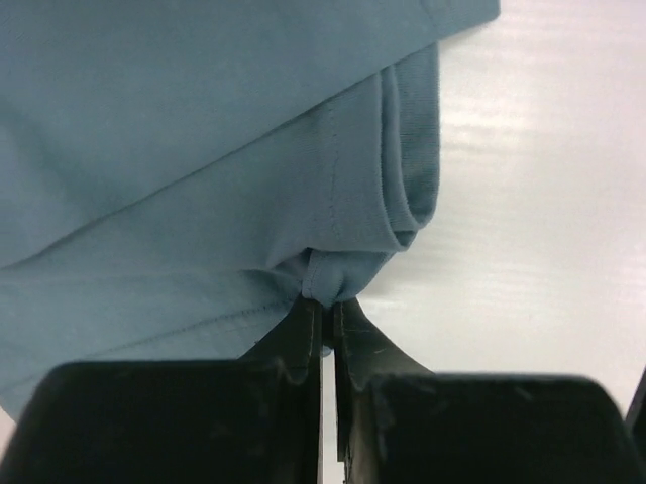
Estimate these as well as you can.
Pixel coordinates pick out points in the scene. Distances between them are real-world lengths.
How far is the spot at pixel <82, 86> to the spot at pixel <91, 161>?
I get 2.4 cm.
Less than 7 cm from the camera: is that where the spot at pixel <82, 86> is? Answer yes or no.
no
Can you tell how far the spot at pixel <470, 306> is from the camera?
Roughly 15.4 cm.
